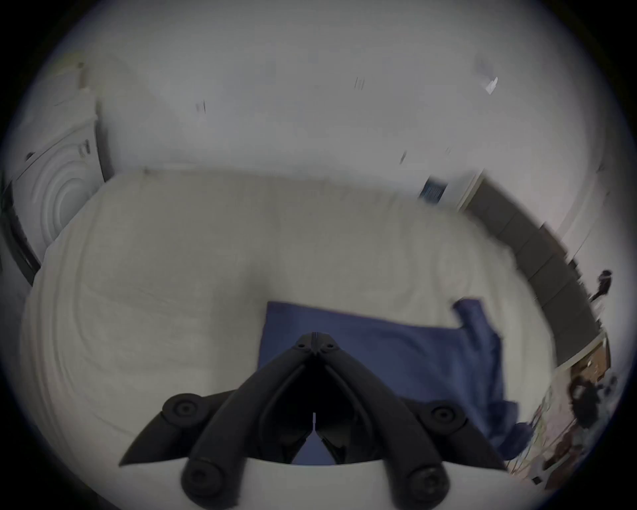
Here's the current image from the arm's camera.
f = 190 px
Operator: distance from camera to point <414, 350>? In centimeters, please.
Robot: 28.6 cm
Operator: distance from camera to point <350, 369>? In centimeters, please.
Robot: 7.2 cm
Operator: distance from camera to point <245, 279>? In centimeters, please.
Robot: 31.5 cm
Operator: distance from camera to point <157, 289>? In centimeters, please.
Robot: 24.7 cm
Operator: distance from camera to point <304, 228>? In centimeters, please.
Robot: 45.1 cm
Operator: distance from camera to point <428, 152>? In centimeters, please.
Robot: 79.7 cm
